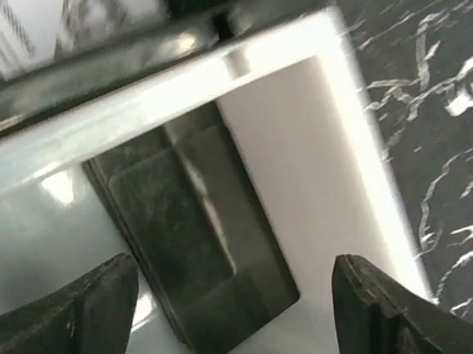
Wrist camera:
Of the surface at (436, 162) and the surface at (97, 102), the surface at (97, 102) is higher.
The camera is 19 centimeters above the work surface.
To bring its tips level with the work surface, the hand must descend 6 centimeters.
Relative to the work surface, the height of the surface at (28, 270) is 0 centimeters.
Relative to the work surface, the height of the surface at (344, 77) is 8 centimeters.
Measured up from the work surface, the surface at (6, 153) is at 8 centimeters.
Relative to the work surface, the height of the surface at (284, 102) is 6 centimeters.
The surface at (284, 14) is 8 centimeters above the work surface.
